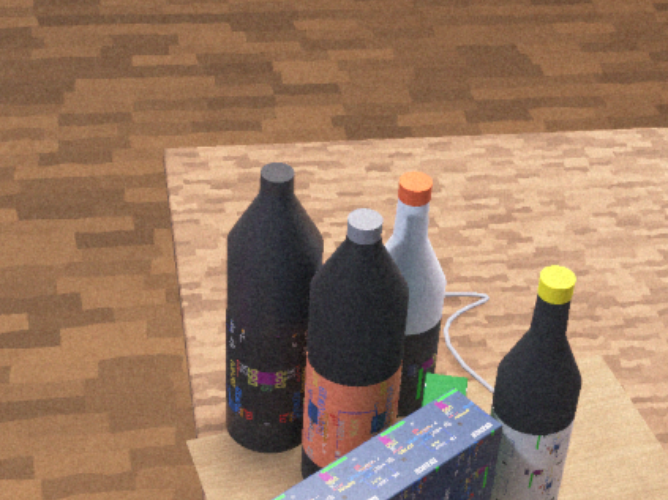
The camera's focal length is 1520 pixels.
estimated depth of the bottle at pixel (x=534, y=417) - 1.32 m
camera depth of point (x=281, y=423) - 1.48 m
point (x=521, y=480)–the bottle at pixel (x=534, y=417) distance - 0.08 m
